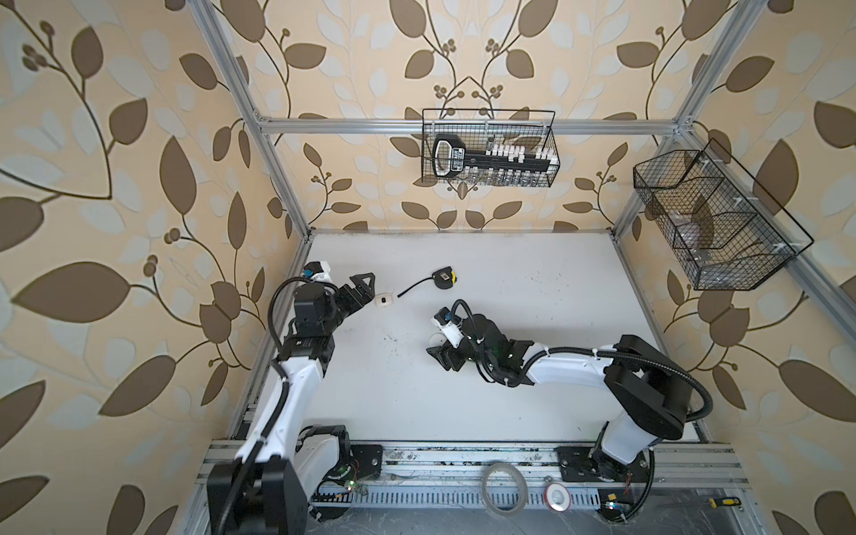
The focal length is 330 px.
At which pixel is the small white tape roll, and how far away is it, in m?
(555, 494), 0.707 m
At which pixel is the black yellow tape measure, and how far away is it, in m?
(444, 278), 1.050 m
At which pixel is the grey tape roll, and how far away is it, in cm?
(511, 468), 70.7 cm
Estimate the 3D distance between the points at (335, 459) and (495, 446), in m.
0.369
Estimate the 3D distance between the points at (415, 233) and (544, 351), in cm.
75.5
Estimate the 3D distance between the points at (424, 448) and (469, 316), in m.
0.384
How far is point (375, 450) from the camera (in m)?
0.765
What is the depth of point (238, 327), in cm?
88.3
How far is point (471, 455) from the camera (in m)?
0.765
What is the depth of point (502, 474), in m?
0.739
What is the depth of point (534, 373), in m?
0.612
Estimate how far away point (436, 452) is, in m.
0.773
